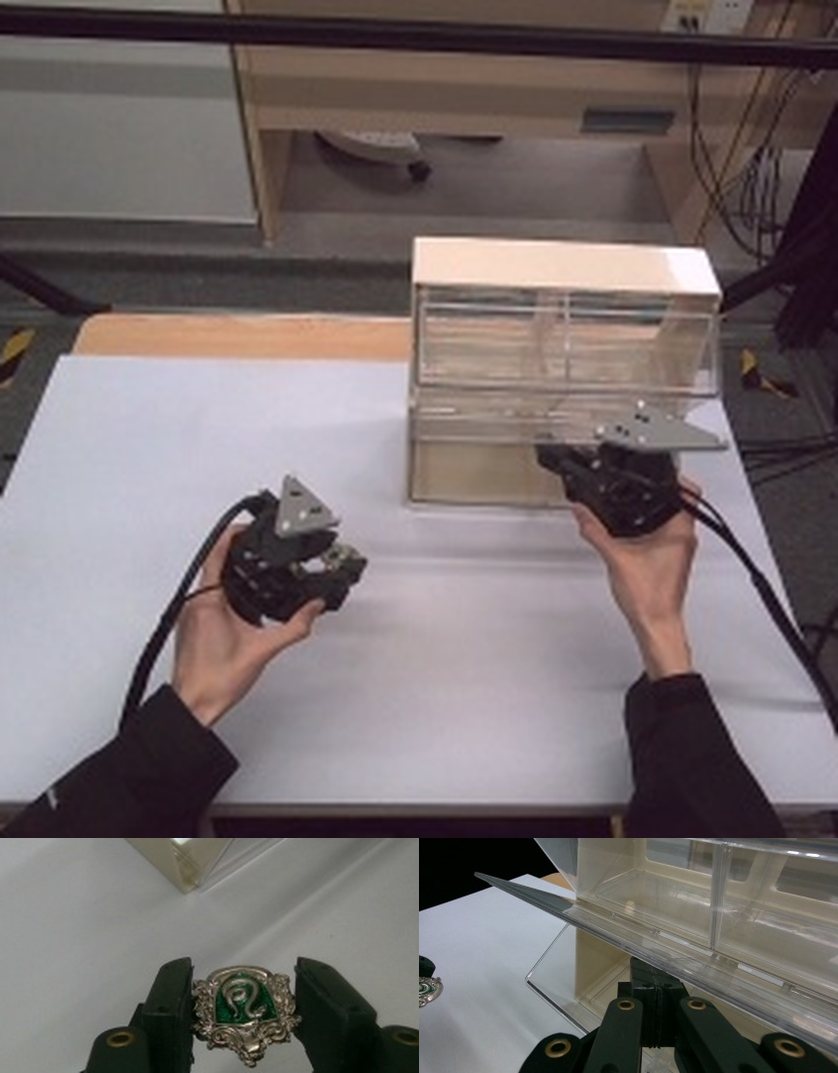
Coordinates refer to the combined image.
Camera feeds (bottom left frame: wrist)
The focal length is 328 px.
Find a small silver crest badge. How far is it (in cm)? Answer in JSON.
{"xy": [243, 1012], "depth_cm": 8.5}
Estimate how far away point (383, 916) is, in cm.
21.9
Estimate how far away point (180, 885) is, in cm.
22.8
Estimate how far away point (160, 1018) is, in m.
0.071
